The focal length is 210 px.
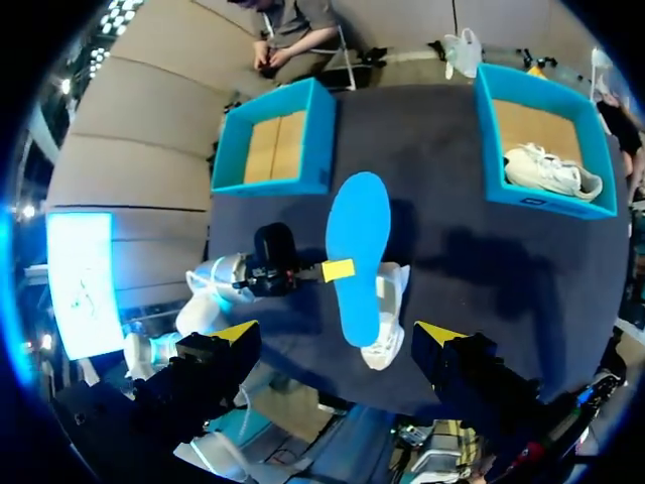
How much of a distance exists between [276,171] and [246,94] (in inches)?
29.53

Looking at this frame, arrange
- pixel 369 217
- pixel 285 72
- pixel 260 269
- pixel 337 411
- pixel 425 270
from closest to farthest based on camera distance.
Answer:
pixel 369 217
pixel 260 269
pixel 425 270
pixel 285 72
pixel 337 411

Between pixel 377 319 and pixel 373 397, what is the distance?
17.42 inches

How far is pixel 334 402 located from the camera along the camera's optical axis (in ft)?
3.490

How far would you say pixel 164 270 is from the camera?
1.460m

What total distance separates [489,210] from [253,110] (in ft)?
2.505

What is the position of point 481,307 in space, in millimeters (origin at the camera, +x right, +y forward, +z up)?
(348, 412, -142)

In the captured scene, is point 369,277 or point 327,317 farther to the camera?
point 327,317

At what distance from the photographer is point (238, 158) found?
0.665 metres

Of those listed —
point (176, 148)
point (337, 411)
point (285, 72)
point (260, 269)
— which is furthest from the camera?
point (176, 148)

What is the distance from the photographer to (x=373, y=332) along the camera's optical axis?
0.956 ft

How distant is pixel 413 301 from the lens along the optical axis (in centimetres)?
48.5

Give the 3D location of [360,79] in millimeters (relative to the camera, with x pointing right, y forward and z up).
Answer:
(179, 1250, 1301)

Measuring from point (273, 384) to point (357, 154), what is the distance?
214.9cm

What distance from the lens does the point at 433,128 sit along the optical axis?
1.432 ft

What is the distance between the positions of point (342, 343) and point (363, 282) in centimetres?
36.6

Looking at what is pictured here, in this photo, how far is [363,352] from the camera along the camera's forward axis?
46.1cm

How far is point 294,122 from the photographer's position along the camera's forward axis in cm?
60.5

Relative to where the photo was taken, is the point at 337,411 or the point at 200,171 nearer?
the point at 337,411

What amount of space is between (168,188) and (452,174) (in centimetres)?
205.8

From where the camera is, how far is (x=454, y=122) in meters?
0.411

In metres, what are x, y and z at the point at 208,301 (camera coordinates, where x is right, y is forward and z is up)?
(-0.247, 0.344, -0.103)
